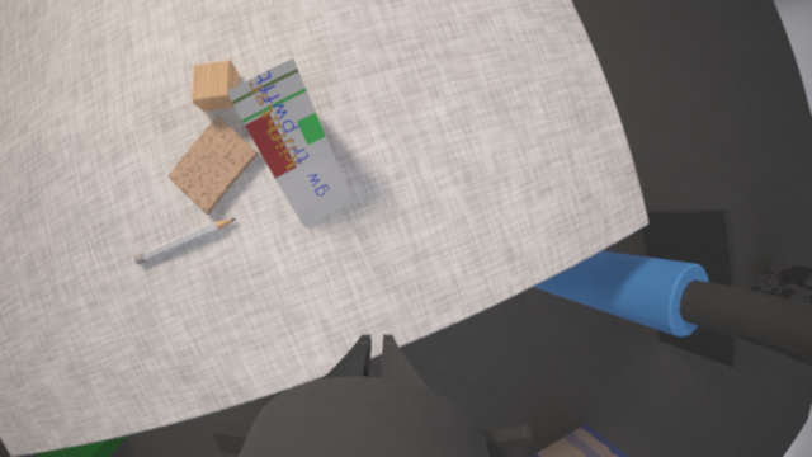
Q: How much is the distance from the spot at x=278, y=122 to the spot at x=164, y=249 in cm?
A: around 14 cm
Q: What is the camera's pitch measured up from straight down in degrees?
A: around 11 degrees
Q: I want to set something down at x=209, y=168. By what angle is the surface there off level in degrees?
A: around 0 degrees
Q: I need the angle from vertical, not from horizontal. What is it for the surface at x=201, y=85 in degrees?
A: around 90 degrees
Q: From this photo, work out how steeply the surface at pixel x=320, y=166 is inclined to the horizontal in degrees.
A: around 42 degrees
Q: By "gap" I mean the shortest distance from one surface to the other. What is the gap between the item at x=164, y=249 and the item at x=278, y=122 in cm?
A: around 4 cm
